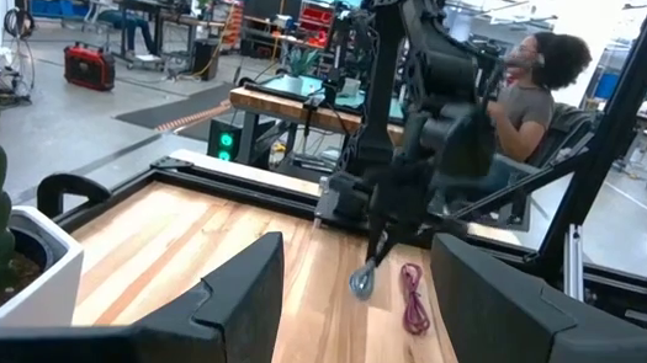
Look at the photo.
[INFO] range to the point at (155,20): 4.82 m
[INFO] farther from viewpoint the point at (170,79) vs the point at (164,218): The point at (170,79)
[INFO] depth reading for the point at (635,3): 3.77 m
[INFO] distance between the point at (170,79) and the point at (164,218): 5.00 m
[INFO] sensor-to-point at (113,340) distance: 0.04 m
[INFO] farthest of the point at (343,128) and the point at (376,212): The point at (343,128)
